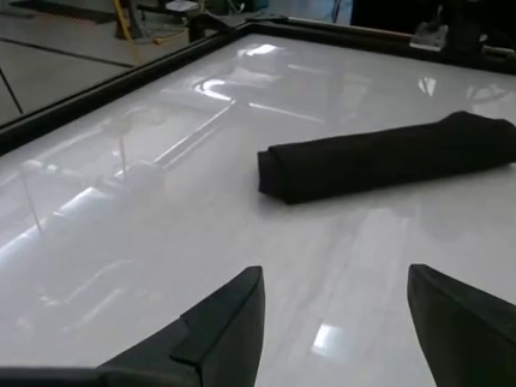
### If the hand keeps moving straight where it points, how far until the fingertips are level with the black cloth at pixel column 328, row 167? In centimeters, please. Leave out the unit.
23.1

